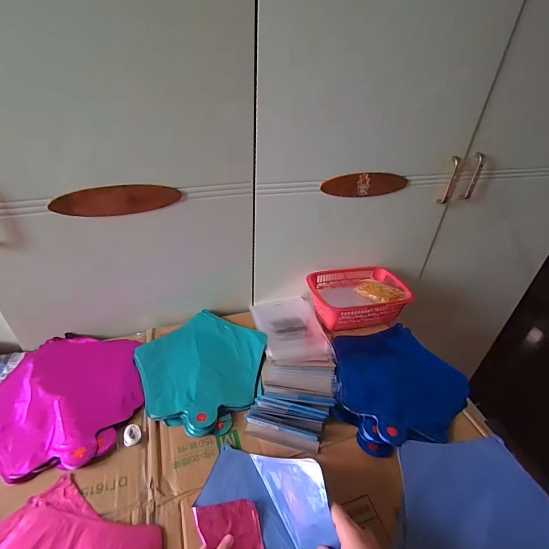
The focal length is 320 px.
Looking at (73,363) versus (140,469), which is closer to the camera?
(140,469)

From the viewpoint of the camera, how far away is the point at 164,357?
600mm

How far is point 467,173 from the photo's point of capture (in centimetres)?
71.5

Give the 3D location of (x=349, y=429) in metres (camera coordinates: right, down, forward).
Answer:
(0.118, 0.245, 0.509)

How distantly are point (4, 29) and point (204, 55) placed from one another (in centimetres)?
33.2

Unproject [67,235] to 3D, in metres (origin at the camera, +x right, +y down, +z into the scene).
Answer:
(-0.358, -0.067, 0.556)

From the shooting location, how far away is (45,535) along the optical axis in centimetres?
37.7

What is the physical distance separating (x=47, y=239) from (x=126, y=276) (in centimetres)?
14.6

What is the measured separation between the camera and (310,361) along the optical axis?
59.8 centimetres

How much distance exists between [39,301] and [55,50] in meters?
0.446

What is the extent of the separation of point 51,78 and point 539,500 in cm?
101.3

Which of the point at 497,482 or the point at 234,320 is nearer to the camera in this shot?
the point at 497,482

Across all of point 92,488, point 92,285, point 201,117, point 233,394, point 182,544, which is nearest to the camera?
point 182,544

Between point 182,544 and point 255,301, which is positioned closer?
point 182,544

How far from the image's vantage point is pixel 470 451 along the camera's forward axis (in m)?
0.495

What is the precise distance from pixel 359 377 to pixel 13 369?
0.626 m

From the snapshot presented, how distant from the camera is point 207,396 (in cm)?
53.4

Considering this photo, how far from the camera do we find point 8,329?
1.941 feet

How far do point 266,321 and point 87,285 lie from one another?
0.358 meters

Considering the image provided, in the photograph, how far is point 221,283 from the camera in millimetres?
739

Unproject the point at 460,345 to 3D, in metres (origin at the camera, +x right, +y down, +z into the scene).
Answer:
(0.762, 0.293, 1.319)

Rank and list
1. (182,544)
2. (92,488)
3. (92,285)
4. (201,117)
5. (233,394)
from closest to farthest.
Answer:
(182,544), (92,488), (233,394), (92,285), (201,117)

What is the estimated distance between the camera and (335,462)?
1.532 ft
